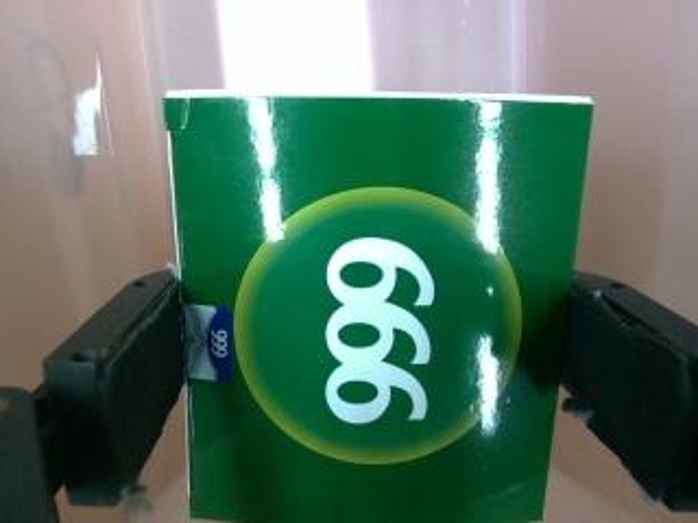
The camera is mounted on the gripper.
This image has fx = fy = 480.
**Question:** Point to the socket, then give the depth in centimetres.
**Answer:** No socket visible

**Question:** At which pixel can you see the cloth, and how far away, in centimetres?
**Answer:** Not in frame

